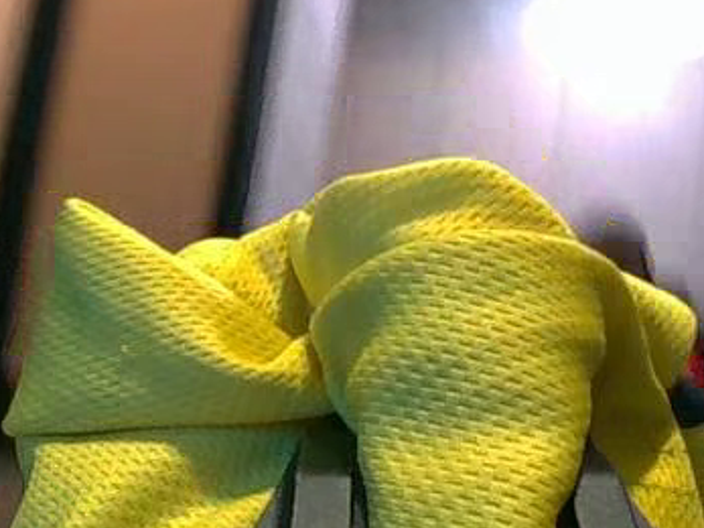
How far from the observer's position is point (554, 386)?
0.257 ft

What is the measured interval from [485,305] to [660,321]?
0.127 feet

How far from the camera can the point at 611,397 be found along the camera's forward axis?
9.4 cm

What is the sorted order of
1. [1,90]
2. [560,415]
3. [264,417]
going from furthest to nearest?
[1,90], [264,417], [560,415]

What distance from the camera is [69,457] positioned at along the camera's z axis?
0.106 meters

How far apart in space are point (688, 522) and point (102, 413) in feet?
0.239

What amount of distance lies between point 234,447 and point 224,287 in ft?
0.088

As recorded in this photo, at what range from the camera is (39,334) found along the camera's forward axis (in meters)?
0.115

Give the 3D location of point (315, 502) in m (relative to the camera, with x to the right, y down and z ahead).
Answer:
(-0.004, 0.023, 0.078)

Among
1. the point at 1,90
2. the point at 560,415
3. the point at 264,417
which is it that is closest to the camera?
the point at 560,415

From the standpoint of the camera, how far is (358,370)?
8.5 centimetres

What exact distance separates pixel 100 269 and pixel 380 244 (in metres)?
0.041

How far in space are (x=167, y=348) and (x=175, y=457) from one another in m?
0.014

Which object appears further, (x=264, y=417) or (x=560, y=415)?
(x=264, y=417)

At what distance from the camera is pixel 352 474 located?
0.272ft

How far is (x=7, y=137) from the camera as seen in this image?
94.9 cm

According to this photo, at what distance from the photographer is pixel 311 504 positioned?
7.8 centimetres

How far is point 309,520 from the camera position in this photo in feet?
0.248

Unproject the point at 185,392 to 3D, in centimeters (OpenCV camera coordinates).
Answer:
(-2.1, 1.6, 10.2)

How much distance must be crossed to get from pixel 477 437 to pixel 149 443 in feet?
0.156

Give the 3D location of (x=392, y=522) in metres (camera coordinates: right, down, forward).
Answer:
(0.004, 0.023, 0.073)

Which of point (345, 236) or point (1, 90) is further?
point (1, 90)
